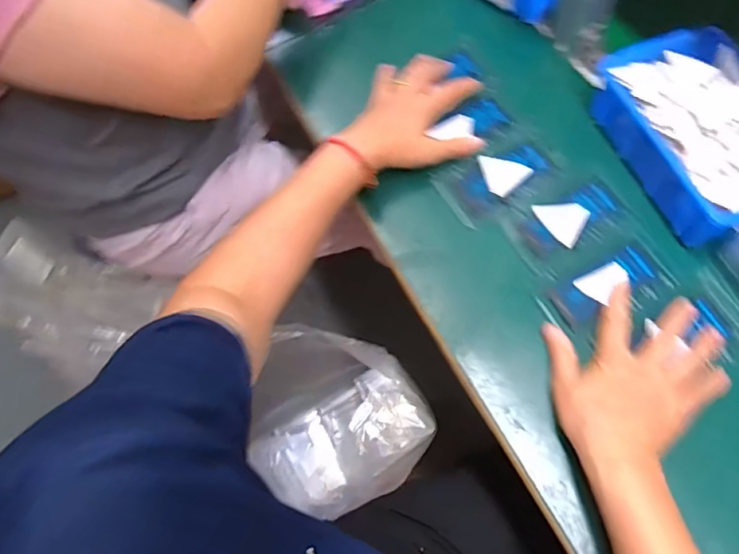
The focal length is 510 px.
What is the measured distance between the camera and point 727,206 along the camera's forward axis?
0.42 metres

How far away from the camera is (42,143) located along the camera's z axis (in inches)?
23.26

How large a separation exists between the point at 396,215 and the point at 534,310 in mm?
168

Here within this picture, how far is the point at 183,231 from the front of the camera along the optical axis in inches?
29.14

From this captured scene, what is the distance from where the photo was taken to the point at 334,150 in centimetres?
48.0

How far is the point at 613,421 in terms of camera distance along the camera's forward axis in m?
0.38

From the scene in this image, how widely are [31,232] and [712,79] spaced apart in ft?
3.28

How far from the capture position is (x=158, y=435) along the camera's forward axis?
9.36 inches

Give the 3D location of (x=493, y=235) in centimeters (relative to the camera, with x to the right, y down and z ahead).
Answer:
(12.4, -4.2, 50.0)

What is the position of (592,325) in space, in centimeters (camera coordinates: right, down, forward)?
(20.0, 4.3, 44.1)

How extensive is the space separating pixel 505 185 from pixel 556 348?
17.9 cm

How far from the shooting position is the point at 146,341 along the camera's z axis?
34.8 centimetres

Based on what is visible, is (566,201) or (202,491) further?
(566,201)

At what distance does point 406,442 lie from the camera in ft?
2.02

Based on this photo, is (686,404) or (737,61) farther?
(737,61)

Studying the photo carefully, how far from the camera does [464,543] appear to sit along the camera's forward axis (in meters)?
0.50

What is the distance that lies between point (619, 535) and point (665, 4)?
0.88 m

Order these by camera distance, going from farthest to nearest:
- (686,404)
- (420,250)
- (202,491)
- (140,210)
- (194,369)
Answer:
(140,210)
(420,250)
(686,404)
(194,369)
(202,491)

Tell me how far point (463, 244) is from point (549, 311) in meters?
0.11

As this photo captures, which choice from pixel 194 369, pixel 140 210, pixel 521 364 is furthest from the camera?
pixel 140 210

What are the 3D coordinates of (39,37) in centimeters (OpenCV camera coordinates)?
(-25.9, -19.0, 43.1)

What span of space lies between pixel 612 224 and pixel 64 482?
0.46m

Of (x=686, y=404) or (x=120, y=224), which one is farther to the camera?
(x=120, y=224)
